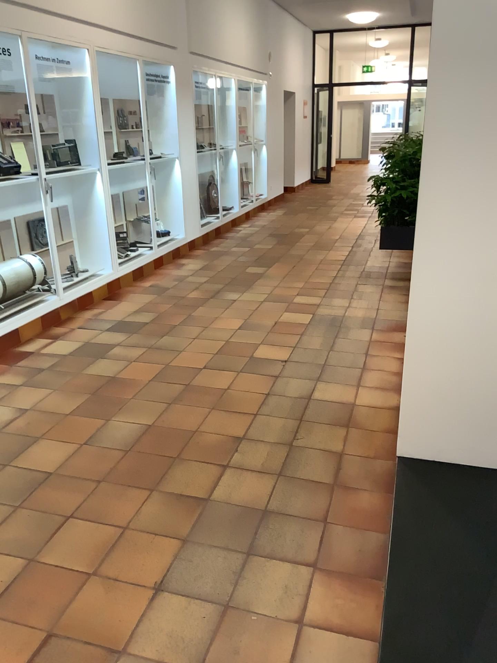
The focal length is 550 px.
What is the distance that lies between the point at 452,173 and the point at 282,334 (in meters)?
2.11

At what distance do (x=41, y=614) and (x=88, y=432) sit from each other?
1123 mm

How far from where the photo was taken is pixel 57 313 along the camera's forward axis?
452cm

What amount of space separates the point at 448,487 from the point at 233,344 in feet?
6.23

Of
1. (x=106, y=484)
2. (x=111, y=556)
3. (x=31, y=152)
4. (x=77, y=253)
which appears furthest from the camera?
(x=77, y=253)

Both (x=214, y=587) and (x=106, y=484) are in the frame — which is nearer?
(x=214, y=587)

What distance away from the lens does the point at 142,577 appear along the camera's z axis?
6.25 feet

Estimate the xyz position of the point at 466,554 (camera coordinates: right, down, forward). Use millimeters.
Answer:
(785, 826, 1979)

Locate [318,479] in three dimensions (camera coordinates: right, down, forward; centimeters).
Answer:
(31, 68, 242)

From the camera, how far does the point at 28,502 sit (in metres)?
2.30

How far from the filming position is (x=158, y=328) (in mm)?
4223

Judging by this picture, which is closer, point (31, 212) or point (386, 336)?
point (386, 336)

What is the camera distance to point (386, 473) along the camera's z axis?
96.7 inches

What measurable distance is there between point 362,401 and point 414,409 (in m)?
0.60

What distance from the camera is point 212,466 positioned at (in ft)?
8.30

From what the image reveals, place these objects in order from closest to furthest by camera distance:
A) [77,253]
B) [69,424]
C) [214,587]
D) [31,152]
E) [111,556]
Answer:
[214,587] < [111,556] < [69,424] < [31,152] < [77,253]

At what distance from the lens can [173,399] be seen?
10.3 feet

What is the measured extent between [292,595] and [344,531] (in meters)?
0.38

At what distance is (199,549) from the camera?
2037 mm

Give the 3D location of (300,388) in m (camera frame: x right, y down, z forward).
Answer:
(0.31, 0.38, 3.24)

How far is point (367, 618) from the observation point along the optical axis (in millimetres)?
1738

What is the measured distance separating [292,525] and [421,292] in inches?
42.5

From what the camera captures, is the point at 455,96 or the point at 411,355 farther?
the point at 411,355
